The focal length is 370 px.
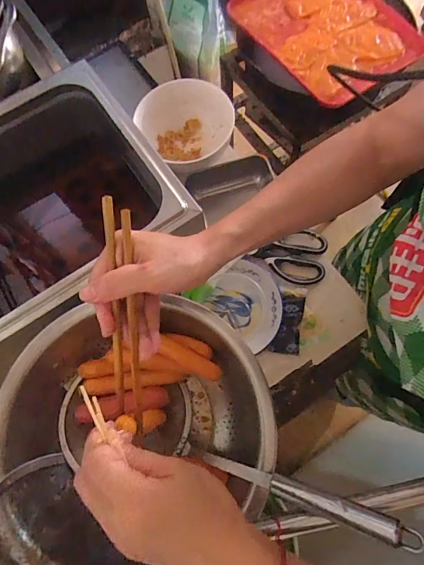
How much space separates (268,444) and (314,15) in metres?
0.82

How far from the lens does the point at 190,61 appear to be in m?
1.47

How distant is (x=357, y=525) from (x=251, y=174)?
0.46 m

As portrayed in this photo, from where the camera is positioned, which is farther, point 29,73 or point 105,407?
point 29,73

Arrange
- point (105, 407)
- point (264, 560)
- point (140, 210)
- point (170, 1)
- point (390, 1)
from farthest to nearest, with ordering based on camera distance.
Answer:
point (170, 1) → point (390, 1) → point (140, 210) → point (105, 407) → point (264, 560)

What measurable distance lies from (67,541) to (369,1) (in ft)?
3.36

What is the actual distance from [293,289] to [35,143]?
1.361ft

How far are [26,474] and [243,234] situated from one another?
1.014ft

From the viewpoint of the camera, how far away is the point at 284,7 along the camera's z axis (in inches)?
29.94

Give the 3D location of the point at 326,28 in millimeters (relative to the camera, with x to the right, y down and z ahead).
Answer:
(238, -526, 731)

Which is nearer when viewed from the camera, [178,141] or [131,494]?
[131,494]

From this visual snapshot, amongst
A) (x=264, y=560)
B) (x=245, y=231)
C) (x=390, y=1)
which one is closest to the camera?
(x=264, y=560)

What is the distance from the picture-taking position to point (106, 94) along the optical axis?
0.46m

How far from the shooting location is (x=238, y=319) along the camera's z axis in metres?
0.53

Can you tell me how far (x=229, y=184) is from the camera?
1.904ft

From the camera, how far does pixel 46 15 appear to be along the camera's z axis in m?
1.26

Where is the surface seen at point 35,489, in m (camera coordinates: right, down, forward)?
(-0.168, 0.197, 0.367)

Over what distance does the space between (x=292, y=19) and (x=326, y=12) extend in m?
0.07

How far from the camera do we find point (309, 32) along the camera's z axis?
731mm

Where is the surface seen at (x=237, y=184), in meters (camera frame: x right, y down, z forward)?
(0.040, -0.158, 0.585)

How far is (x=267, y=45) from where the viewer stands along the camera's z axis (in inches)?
28.96

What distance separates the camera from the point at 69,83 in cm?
47.1

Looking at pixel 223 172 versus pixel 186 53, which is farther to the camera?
pixel 186 53
